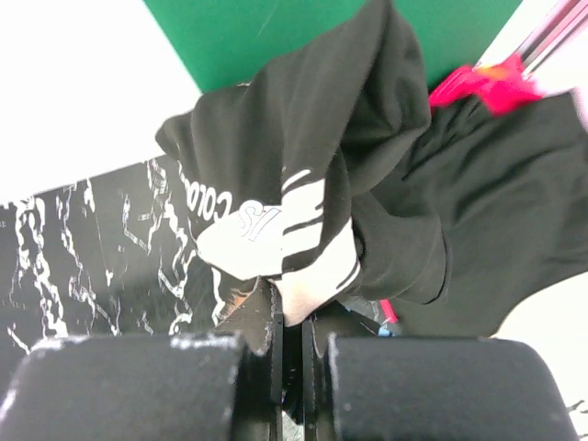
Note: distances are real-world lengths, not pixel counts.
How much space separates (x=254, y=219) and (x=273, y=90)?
50 mm

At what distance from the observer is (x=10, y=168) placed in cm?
39.1

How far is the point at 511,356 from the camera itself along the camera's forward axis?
0.032m

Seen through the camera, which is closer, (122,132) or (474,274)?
(474,274)

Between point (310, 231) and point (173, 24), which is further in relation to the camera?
point (173, 24)

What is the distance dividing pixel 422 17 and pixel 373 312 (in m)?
0.286

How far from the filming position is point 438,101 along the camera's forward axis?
368mm

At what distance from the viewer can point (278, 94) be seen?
13.5 cm

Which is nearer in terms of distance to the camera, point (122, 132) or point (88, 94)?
point (88, 94)

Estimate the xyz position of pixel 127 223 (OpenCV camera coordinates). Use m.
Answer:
(-0.209, -0.001, 0.439)

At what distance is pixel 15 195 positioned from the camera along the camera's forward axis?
1.465ft

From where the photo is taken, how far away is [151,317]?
419 mm

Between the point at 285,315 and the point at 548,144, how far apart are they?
336 millimetres

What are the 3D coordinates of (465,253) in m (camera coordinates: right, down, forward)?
(0.146, 0.025, 0.313)

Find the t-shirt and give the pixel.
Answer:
(302, 155)

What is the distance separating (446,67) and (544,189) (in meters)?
0.151

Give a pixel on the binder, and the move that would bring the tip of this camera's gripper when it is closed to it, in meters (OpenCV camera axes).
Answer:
(276,37), offset (-0.011, -0.132, 0.065)

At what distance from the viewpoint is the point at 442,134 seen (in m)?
0.340

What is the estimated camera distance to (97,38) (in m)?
0.264
